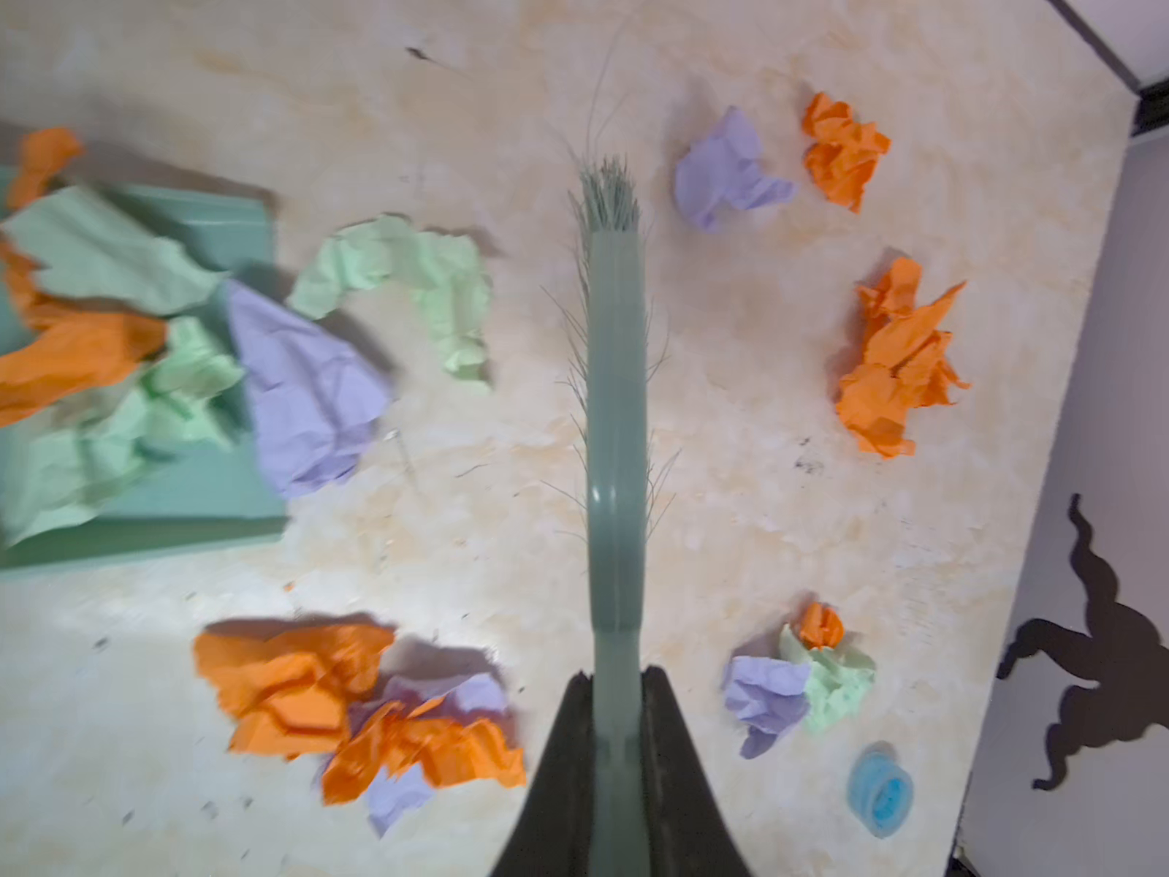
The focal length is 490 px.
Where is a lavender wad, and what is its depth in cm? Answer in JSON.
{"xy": [308, 402], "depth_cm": 22.5}
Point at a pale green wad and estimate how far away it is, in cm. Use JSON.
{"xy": [449, 278], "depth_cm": 25.8}
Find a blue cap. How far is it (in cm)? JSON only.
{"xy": [880, 790], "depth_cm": 37.4}
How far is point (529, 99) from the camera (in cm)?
26.7
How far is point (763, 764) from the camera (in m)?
0.349
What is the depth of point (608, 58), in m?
0.281
